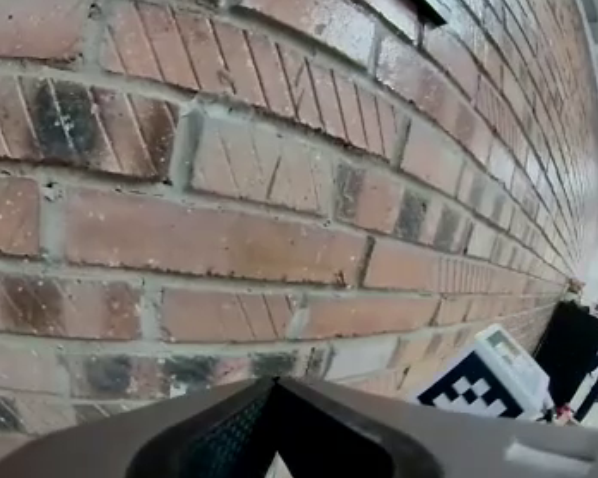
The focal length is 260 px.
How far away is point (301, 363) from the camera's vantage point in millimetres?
250

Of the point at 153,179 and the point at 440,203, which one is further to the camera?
the point at 440,203

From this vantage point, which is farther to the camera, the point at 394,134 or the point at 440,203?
the point at 440,203

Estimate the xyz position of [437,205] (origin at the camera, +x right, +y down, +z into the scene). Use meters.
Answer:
(0.160, -0.040, 0.287)

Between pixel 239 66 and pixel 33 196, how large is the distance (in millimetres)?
153

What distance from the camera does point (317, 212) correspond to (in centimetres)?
20.9

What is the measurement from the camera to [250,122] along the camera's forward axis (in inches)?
6.50

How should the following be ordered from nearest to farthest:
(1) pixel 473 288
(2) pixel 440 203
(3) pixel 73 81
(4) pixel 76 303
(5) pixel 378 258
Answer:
(3) pixel 73 81 < (4) pixel 76 303 < (5) pixel 378 258 < (2) pixel 440 203 < (1) pixel 473 288

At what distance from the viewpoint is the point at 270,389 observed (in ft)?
0.300

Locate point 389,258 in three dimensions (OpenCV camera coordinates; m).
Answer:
(0.095, 0.020, 0.269)

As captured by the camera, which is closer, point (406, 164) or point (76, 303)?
point (76, 303)

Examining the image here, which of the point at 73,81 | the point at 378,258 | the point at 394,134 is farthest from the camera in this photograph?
the point at 378,258

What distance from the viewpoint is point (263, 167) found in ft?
0.583

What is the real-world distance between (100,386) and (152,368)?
0.155ft

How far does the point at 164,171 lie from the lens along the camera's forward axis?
0.145 m

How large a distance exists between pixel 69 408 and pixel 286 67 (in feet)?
1.050

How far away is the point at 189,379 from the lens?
192 mm

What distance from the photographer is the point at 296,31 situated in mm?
161

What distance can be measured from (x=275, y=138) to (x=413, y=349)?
35.7 cm

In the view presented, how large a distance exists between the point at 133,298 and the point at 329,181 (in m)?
0.172

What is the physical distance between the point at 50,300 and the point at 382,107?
297 mm

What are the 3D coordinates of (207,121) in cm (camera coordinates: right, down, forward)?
(-5.7, -7.6, 15.1)

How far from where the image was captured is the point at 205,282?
180 mm
